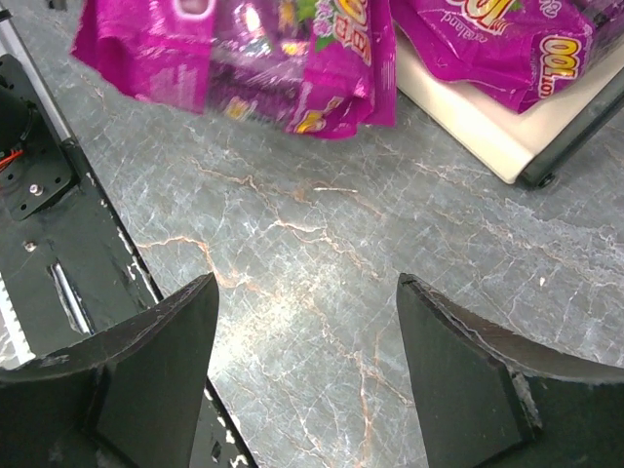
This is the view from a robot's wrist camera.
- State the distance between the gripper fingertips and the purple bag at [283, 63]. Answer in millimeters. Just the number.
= 133
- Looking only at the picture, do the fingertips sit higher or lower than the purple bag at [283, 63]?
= lower
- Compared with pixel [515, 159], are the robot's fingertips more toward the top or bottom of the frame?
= bottom
